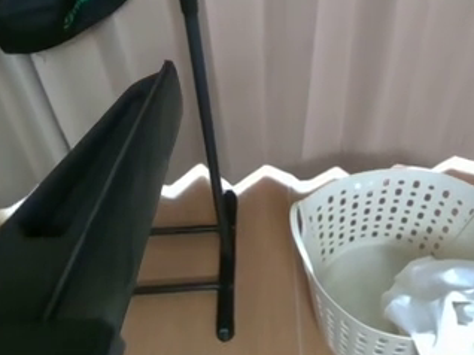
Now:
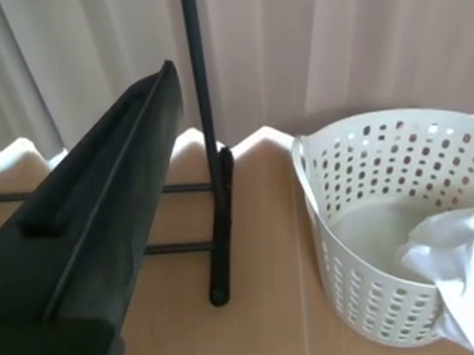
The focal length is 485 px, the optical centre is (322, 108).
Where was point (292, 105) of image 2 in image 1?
[291, 147]
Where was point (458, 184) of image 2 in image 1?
[439, 232]
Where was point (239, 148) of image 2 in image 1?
[241, 185]
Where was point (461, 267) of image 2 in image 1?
[433, 321]
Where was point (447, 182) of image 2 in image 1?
[430, 229]
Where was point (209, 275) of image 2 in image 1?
[216, 313]
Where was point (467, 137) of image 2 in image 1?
[446, 193]
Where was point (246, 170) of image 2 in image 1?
[249, 208]
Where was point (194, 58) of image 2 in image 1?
[206, 134]
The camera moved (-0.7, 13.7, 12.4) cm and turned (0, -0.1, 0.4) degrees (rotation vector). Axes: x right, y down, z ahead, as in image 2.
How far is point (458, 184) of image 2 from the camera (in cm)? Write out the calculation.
In image 1: (439, 232)
Lens distortion: small
Without the rotation = (439, 232) rotated by (0, 0.1, -0.4) degrees = (441, 231)
Disparity in y = 231 − 184 = 47 px
Pixels from centre = 231 − 108 = 123 px
Depth = (focal length × move down − pixels from centre × move ahead) / disparity = (485 × 13.7 − 123 × 12.4) / 47 = (6644.5 − 1525.2) / 47 = 5119.3 / 47 = 108.9 cm
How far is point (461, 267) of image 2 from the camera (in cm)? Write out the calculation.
In image 1: (433, 321)
Lens distortion: small
Without the rotation = (433, 321) rotated by (0, 0.1, -0.4) degrees = (435, 320)
Disparity in y = 320 − 267 = 53 px
Pixels from centre = 320 − 108 = 212 px
Depth = (focal length × move down − pixels from centre × move ahead) / disparity = (485 × 13.7 − 212 × 12.4) / 53 = (6644.5 − 2628.8) / 53 = 4015.7 / 53 = 75.8 cm
